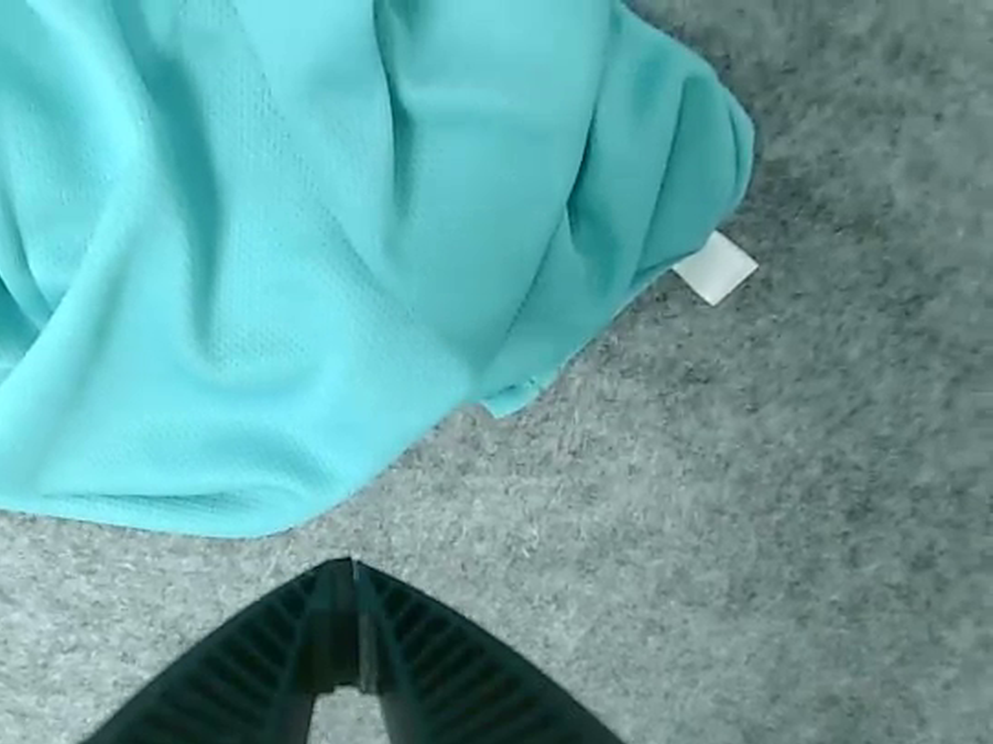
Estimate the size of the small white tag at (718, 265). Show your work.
Physical span ≈ 1.3 cm
Edge pixels: (693, 288), (738, 248)
Span in pixels = sqrt((738 - 693)^2 + (288 - 248)^2) = 60 px
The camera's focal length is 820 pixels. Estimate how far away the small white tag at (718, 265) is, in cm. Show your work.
Depth = focal length * physical span / span in pixels = 820 * 1.3 / 60 = 17.8 cm
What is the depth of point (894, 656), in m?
0.231
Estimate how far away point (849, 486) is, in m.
0.211
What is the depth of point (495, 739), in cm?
9.4
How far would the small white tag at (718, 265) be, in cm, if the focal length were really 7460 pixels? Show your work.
Depth = focal length * physical span / span in pixels = 7460 * 1.3 / 60 = 161.6 cm
